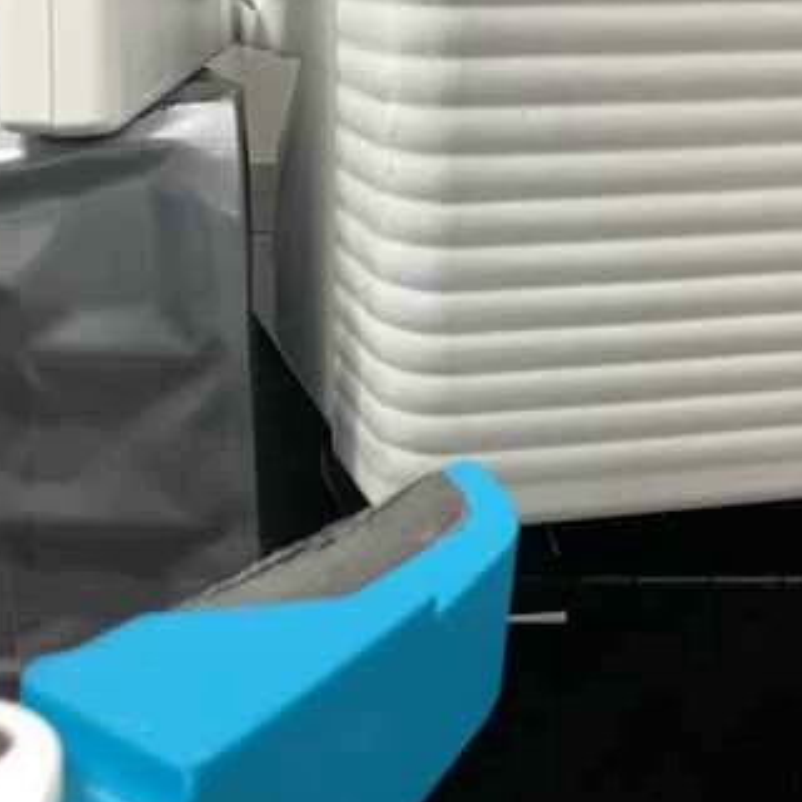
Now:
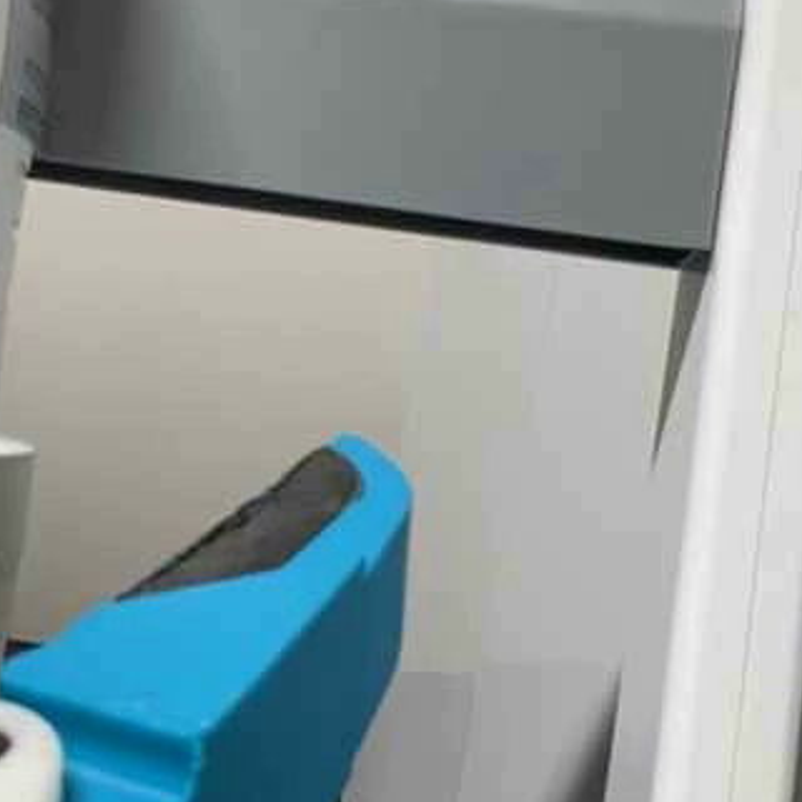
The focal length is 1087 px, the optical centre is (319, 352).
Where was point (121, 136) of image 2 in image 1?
out of view
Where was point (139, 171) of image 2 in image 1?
out of view
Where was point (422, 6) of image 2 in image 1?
out of view
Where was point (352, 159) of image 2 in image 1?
out of view
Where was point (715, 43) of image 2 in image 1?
out of view
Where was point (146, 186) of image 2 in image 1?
out of view
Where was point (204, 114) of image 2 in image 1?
out of view
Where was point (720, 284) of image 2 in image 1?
out of view
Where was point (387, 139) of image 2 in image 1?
out of view
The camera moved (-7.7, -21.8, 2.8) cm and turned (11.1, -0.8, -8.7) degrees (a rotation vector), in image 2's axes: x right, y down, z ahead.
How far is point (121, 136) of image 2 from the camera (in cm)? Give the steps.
In image 1: out of view, so can't triangulate
Estimated depth ≈ 19.3 cm
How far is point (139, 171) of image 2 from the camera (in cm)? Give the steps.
In image 1: out of view, so can't triangulate
Estimated depth ≈ 19.3 cm
